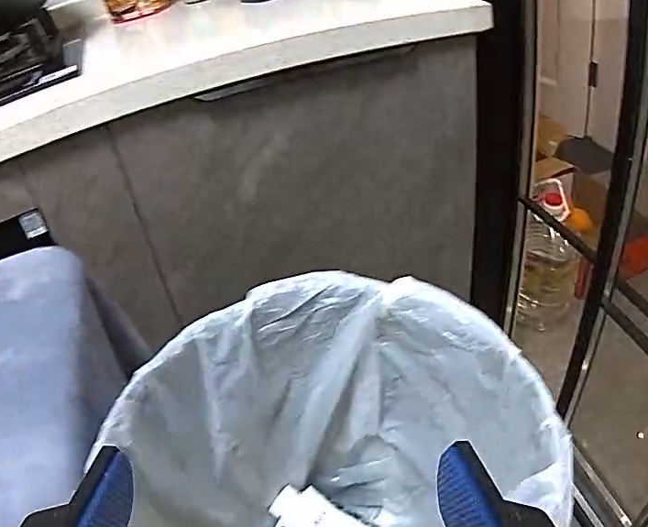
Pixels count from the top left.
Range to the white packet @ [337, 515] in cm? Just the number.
43.7
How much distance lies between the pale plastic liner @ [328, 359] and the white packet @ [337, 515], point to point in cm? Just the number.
15.5
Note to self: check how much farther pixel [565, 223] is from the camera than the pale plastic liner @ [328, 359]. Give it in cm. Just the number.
49.6
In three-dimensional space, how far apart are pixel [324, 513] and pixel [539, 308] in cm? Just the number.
76.6
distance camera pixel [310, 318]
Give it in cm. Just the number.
35.9
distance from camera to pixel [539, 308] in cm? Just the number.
106.4
